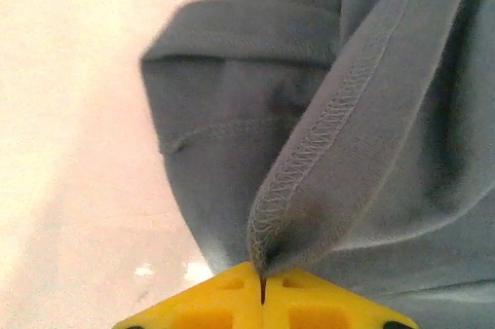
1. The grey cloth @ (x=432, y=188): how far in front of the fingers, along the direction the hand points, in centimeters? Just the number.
6.0
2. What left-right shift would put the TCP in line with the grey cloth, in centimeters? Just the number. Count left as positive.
-6.7
